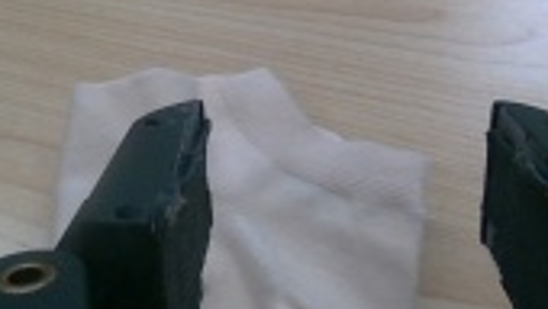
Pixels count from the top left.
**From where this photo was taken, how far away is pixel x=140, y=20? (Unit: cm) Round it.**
25 centimeters.

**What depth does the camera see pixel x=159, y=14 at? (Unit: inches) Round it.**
10 inches.

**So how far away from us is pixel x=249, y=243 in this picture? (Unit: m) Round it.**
0.19 meters.

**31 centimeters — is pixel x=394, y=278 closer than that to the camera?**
Yes.

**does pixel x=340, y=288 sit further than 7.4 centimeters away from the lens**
Yes.

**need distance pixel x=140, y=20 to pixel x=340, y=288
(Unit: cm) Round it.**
12 centimeters.

